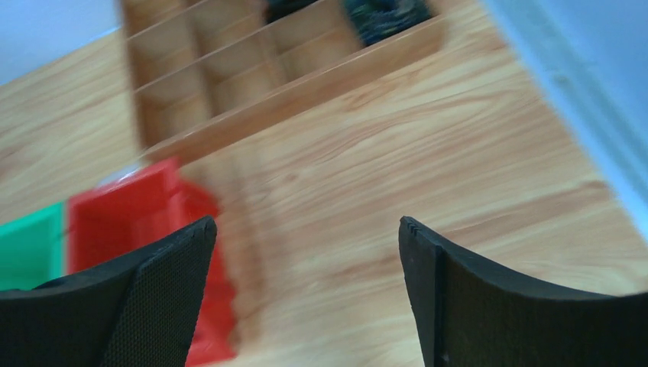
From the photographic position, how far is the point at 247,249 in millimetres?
337

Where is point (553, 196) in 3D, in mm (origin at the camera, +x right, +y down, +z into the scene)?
(204, 13, 286)

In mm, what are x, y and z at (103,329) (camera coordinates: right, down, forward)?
(-48, 32, 71)

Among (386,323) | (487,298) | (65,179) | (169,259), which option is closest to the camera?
(487,298)

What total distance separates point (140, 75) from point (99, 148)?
0.114m

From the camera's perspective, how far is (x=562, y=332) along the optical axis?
52 millimetres

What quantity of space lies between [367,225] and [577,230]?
17.7 cm

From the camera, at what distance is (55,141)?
0.450 metres

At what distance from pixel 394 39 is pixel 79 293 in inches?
12.77

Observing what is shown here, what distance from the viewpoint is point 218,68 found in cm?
38.6

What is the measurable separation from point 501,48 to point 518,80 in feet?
0.138

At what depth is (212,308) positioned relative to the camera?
27.2 cm

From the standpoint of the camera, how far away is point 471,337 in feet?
0.256

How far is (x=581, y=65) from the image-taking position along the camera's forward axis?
35.7 centimetres

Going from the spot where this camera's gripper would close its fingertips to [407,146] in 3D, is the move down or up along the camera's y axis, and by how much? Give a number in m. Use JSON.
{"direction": "up", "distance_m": 0.055}

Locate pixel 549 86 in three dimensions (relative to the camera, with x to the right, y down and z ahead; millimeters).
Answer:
(238, -99, 338)

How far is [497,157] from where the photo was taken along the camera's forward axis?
12.09 inches

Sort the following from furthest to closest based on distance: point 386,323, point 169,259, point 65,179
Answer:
1. point 65,179
2. point 386,323
3. point 169,259

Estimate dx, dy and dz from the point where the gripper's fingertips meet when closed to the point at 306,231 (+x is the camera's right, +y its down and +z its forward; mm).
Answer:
(-9, 30, 179)

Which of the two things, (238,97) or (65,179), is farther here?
(65,179)

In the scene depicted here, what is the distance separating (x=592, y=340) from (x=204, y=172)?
37.4 centimetres

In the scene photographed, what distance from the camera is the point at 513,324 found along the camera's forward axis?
0.201ft

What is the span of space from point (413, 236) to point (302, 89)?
0.252m

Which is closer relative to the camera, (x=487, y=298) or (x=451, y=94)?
(x=487, y=298)

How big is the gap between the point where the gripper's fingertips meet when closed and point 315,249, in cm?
17.8

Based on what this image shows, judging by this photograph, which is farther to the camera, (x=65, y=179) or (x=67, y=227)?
(x=65, y=179)

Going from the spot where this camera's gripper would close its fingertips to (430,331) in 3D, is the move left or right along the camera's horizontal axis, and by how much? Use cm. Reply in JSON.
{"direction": "right", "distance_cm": 4.2}
